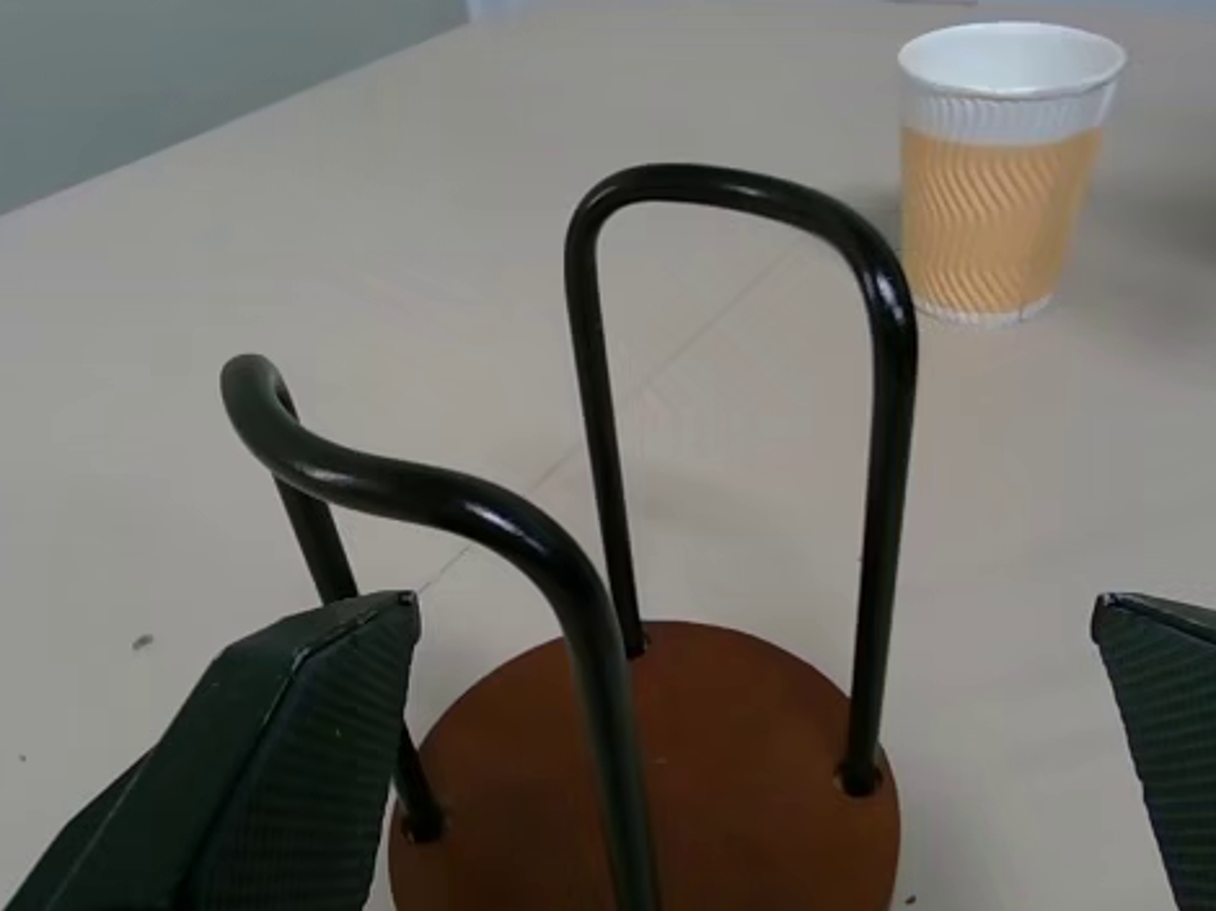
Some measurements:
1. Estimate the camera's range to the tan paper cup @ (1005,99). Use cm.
Around 31.3 cm
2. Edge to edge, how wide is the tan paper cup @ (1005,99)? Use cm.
Around 6.0 cm
